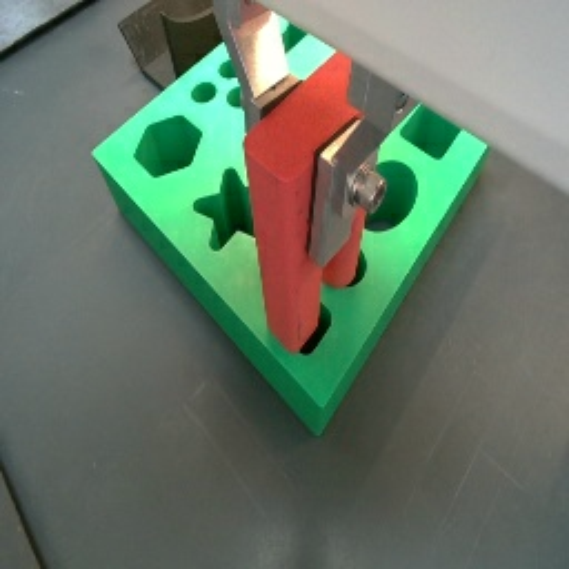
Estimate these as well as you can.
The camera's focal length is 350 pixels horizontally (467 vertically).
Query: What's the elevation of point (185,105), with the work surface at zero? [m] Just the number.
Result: 0.049
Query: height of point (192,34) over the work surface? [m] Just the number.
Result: 0.053
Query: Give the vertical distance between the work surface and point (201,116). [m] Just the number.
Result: 0.049
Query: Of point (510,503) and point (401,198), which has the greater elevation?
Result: point (401,198)
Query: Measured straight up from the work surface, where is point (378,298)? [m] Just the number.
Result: 0.050
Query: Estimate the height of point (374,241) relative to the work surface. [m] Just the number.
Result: 0.050
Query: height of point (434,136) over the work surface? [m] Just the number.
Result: 0.024
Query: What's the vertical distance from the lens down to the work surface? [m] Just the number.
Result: 0.231
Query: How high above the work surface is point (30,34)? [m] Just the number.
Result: 0.000
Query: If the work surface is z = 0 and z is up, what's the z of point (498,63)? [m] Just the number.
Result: 0.194
